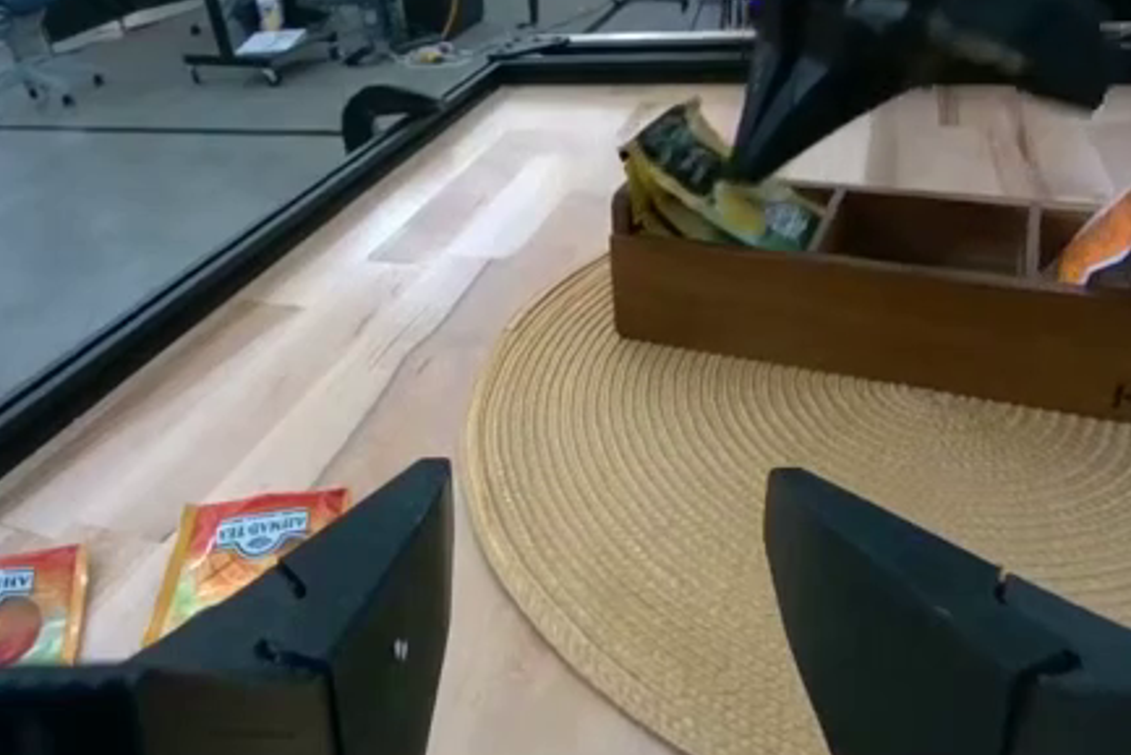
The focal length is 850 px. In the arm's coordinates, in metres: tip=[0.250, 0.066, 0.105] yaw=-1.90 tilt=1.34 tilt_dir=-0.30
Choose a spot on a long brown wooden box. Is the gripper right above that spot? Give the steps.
Long brown wooden box: pixel (954, 304)
Spot straight below the gripper: below the image
Gap right in the image ~ 0.129 m
Gap up in the image ~ 0.182 m
Image right, in the arm's axes = (cos(yaw), sin(yaw)) = (cos(-1.90), sin(-1.90)) = (-0.323, -0.946)
Image up, in the arm's axes = (-sin(yaw), cos(yaw)) = (0.946, -0.323)
Move = gap right * image right + gap up * image up = 0.129 * (-0.323, -0.946) + 0.182 * (0.946, -0.323) = (0.131, -0.181) m
Target = tip + move = (0.250, 0.066) + (0.131, -0.181) = (0.381, -0.115) m
Distance to move = sqrt(0.131**2 + (-0.181)**2) = 0.223 m
Lined up (within 0.02 m)? 0.223 >= 0.02, so no
